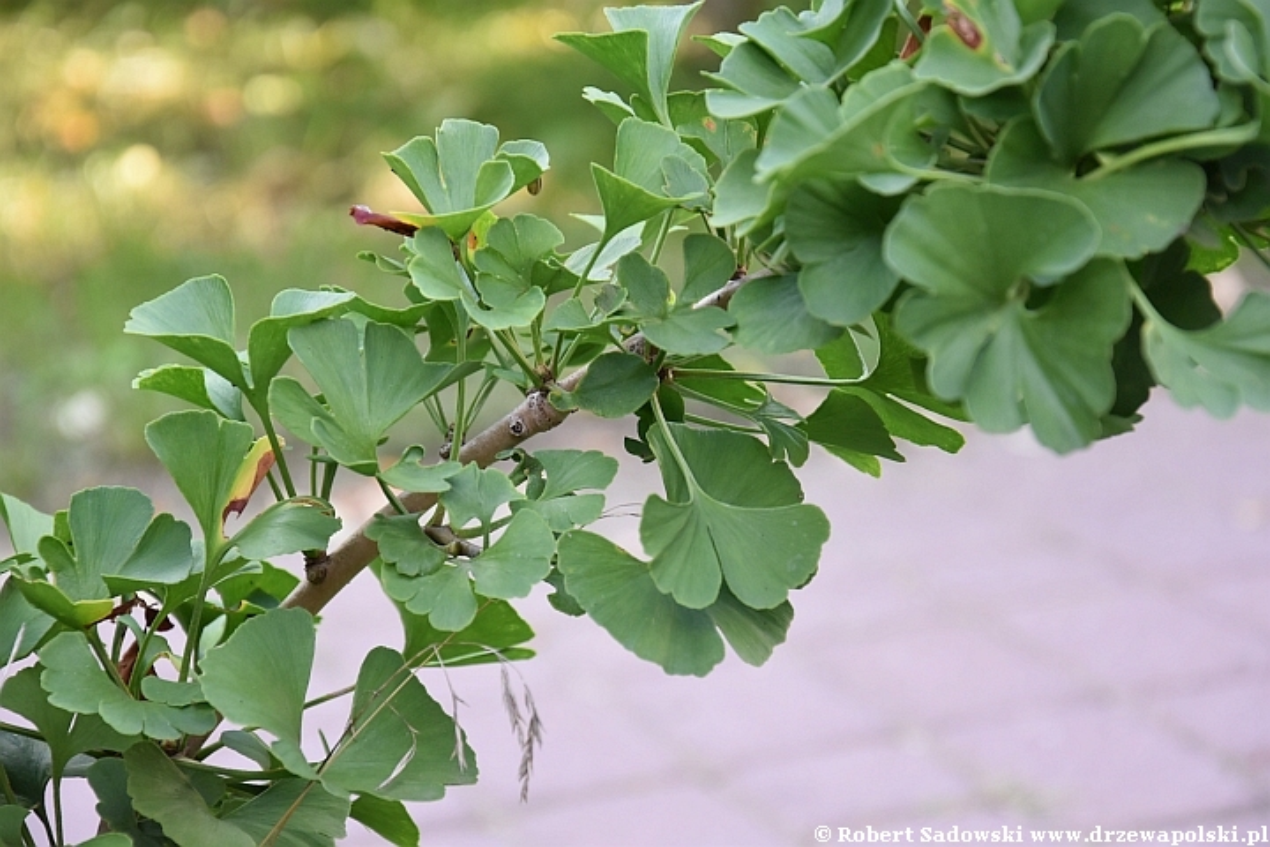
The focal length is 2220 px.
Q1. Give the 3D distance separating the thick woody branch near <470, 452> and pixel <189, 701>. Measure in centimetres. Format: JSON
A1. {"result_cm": 12.0}

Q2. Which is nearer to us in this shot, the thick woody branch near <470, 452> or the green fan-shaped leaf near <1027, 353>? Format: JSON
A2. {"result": "green fan-shaped leaf"}

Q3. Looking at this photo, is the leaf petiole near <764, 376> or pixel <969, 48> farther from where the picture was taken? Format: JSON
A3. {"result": "leaf petiole near <764, 376>"}

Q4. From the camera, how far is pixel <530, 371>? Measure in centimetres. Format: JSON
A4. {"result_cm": 69.5}

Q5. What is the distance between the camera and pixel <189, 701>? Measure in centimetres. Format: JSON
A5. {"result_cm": 67.0}

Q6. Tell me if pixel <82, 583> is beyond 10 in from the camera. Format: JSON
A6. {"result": true}

